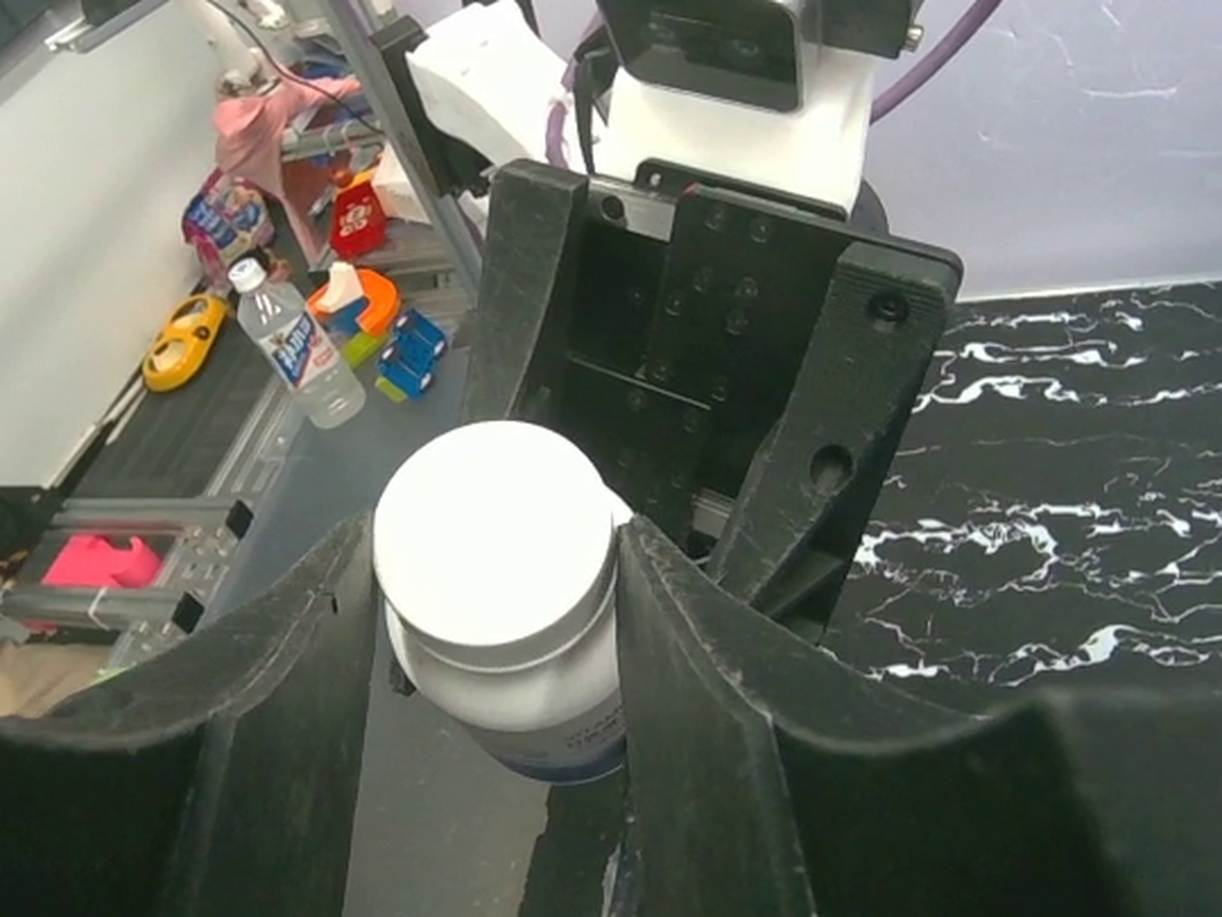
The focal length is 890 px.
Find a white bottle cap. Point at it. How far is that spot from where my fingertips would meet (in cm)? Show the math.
Where the fingertips would meet: pixel (499, 534), depth ~ 14.9 cm
White bottle cap: pixel (494, 521), depth ~ 14.0 cm
Forward = object depth - fingertip depth = 14.0 - 14.9 = -0.9 cm
Right of the fingertips ~ -0.1 cm
Down from the fingertips ~ -0.3 cm
Distance = sqrt(forward**2 + right**2 + down**2) = sqrt((-0.9)**2 + (-0.1)**2 + (-0.3)**2) = 1.0 cm
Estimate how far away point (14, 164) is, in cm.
234.6
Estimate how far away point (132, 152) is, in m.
2.70
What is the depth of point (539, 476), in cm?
14.2
